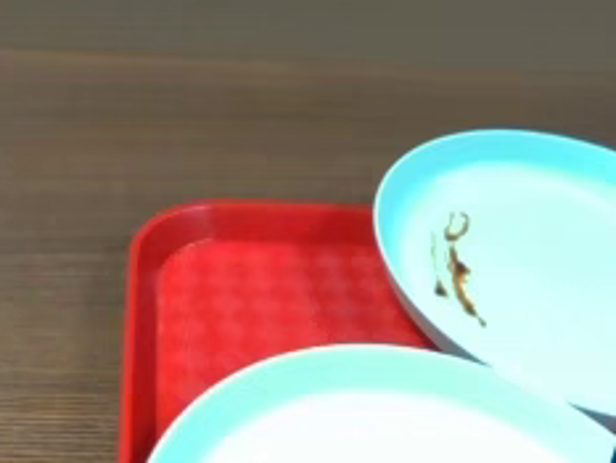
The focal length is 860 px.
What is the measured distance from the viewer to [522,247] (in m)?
0.43

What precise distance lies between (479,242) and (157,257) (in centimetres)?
15.4

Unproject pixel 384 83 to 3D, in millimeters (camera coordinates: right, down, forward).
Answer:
(52, -105, 610)

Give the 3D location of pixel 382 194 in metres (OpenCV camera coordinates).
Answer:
(0.033, -0.018, 0.411)

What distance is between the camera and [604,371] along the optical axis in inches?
15.01

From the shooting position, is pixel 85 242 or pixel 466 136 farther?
pixel 466 136

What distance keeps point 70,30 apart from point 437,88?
263 millimetres

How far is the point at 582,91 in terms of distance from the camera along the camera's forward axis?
64.6cm

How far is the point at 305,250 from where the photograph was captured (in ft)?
1.39

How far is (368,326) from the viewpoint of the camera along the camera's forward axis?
1.268 feet

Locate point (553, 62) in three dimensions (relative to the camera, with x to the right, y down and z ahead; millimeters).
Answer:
(182, -129, 668)

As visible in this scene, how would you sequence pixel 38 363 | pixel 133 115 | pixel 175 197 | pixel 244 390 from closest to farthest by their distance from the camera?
pixel 244 390
pixel 38 363
pixel 175 197
pixel 133 115

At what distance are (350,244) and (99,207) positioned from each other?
12.9cm

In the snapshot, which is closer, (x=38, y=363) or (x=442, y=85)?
(x=38, y=363)

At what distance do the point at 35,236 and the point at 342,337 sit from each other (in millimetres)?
154

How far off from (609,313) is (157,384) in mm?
207

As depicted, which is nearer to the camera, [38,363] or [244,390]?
[244,390]

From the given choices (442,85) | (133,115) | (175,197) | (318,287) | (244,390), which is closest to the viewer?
(244,390)

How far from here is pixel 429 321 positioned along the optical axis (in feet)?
1.20

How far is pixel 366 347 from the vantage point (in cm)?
33.8

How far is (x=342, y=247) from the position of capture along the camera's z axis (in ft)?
1.41

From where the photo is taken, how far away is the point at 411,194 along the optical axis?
1.404 feet

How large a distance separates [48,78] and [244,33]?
0.477 ft
